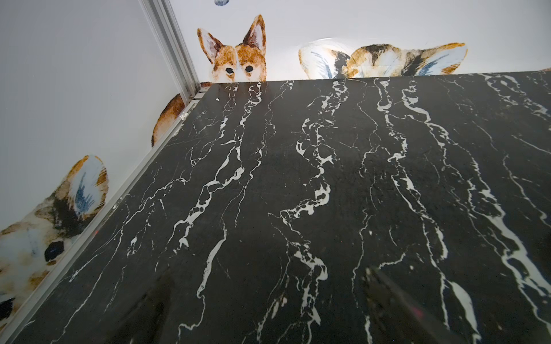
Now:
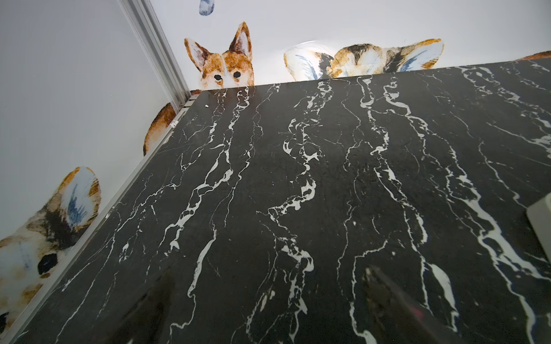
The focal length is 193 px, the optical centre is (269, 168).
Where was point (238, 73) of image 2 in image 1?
[250, 67]
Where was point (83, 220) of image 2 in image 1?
[91, 208]
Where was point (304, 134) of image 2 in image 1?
[318, 135]
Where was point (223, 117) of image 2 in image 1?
[235, 112]
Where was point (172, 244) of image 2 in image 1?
[181, 241]
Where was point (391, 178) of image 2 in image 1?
[409, 187]
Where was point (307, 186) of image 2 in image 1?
[321, 190]
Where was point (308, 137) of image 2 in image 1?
[323, 139]
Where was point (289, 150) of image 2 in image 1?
[303, 151]
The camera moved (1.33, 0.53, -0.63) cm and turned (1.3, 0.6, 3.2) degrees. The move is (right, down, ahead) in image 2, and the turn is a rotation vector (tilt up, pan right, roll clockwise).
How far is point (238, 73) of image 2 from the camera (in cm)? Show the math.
Match in image 1: (250, 67)
Lens distortion: small, but non-square pixels can throw off triangulation
Depth ≈ 43.9 cm
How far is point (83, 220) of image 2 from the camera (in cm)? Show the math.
Match in image 1: (91, 208)
Lens distortion: small
With the camera's turn undone = (91, 208) rotated by (-1.3, -0.6, -3.2) degrees = (89, 223)
Parallax in x = 89 - 83 = 6 px, too small to triangulate
Depth ≈ 27.6 cm
